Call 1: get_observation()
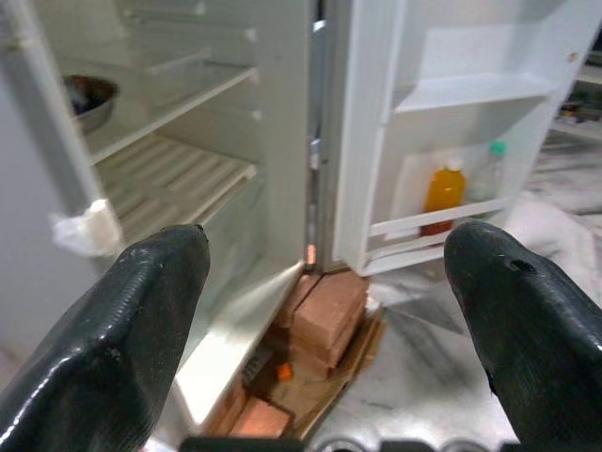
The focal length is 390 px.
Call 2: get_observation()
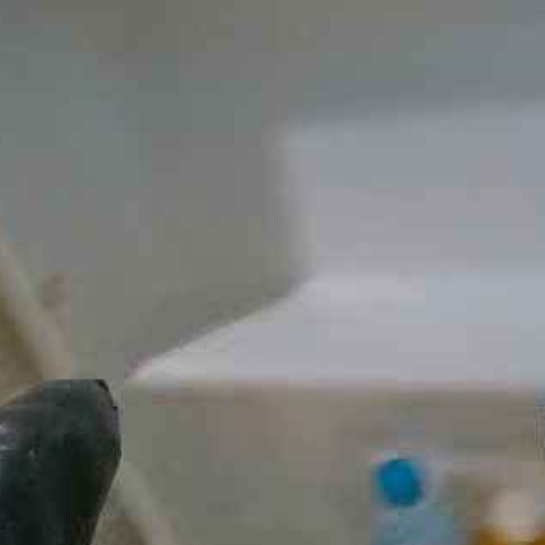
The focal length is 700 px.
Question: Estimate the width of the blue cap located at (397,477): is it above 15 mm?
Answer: Yes

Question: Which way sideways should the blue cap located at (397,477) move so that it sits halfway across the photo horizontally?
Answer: Left

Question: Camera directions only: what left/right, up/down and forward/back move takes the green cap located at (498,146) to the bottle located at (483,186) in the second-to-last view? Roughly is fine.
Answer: Left: 2 mm / down: 70 mm / forward: 58 mm

